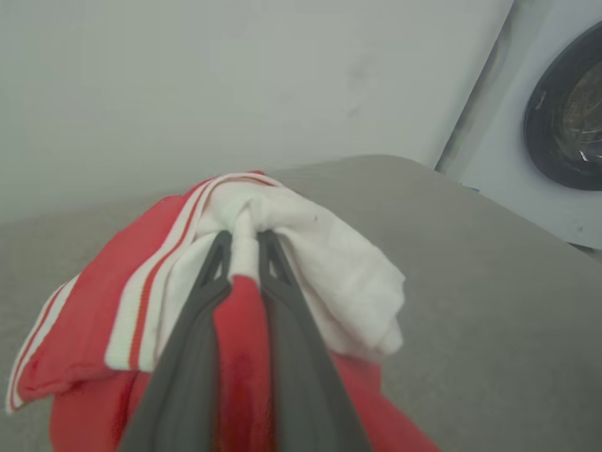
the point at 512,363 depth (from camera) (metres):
0.26
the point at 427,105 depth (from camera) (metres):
0.88
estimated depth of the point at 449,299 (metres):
0.30
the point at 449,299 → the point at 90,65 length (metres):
0.52
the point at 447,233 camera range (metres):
0.40
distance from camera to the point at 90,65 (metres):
0.38
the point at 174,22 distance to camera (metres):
0.41
